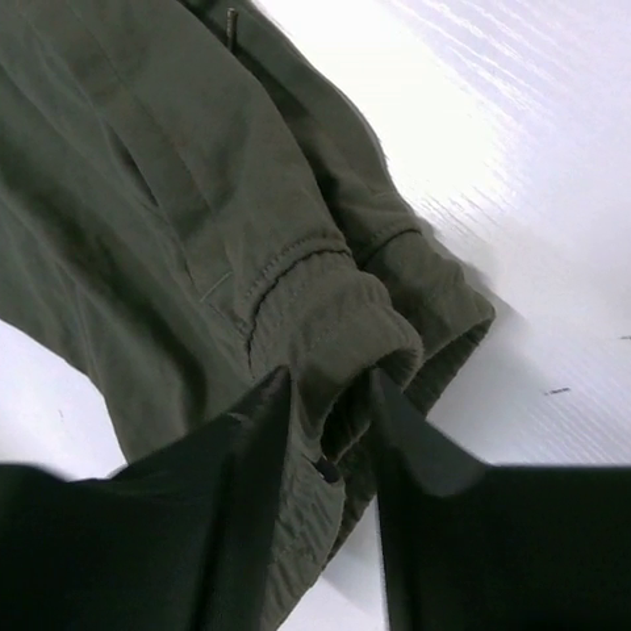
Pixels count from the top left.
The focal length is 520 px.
How far sideways must you move the gripper to be aligned with the cloth @ [175, 209]? Report lengths in millimetres. 65 left
How far forward is the cloth @ [175, 209], measured from the fingertips along where the gripper points? Report lengths in millimetres. Number only. 87
